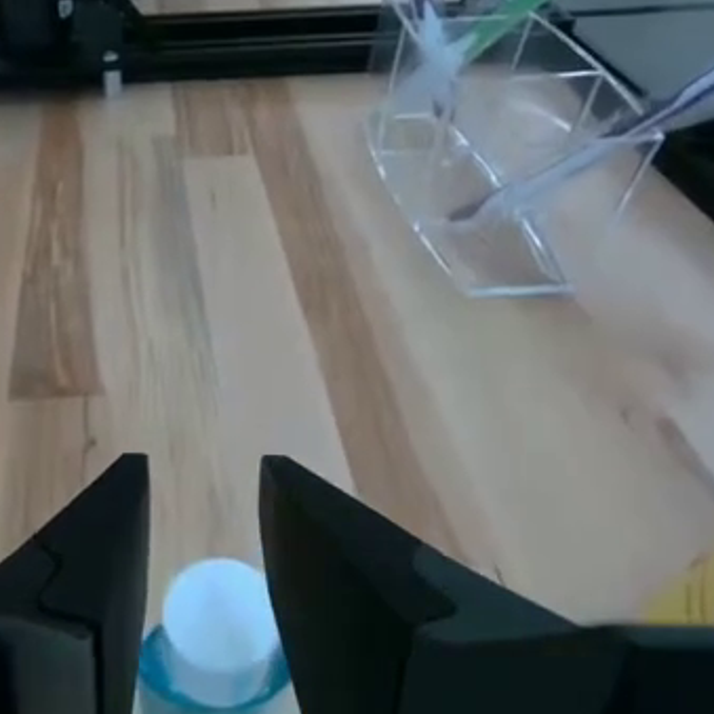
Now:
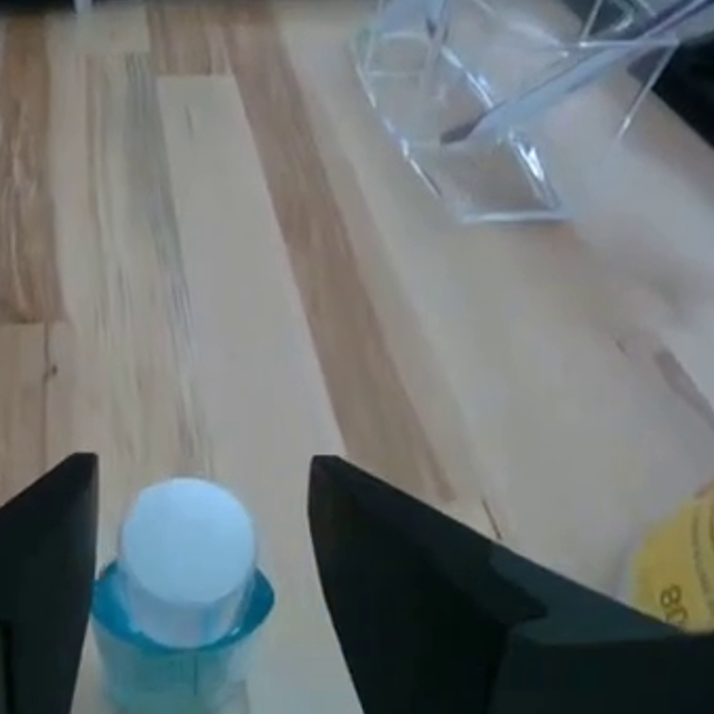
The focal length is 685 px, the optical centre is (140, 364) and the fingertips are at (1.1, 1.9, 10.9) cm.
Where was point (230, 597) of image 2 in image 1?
[258, 665]
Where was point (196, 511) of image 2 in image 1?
[227, 588]
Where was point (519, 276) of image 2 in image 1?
[525, 349]
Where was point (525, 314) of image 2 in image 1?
[532, 386]
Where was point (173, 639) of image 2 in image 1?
[209, 699]
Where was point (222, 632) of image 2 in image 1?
[251, 695]
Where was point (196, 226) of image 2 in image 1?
[222, 301]
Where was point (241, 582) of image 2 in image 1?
[267, 653]
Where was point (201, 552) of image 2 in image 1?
[231, 624]
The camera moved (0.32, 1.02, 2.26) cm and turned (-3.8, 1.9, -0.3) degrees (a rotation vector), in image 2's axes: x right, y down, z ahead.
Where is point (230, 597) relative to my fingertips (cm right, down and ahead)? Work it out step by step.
In image 1: (258, 665)
Lens distortion: small, but there's too little parallax to triangulate reliably
Depth by eye ≈ 10.9 cm
Right of the camera = (x − centre x) × depth / focal length = (230 − 140) × 10.9 / 685 = 1.4 cm
Down from the camera = (y − centre y) × depth / focal length = (597 − 364) × 10.9 / 685 = 3.7 cm
Offset = (right, down, depth) − fingertips = (1.4, 3.7, 10.9) − (1.1, 1.9, 10.9) = (0.3, 1.8, 0.0) cm
Between the fingers? maybe
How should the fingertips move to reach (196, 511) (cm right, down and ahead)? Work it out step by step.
In image 1: (227, 588)
Lens distortion: small, but there's too little parallax to triangulate reliably
Depth by eye ≈ 11.4 cm
Right of the camera = (x − centre x) × depth / focal length = (196 − 140) × 11.4 / 685 = 0.9 cm
Down from the camera = (y − centre y) × depth / focal length = (511 − 364) × 11.4 / 685 = 2.4 cm
Offset = (right, down, depth) − fingertips = (0.9, 2.4, 11.4) − (1.1, 1.9, 10.9) = (-0.2, 0.5, 0.5) cm
Between the fingers? yes
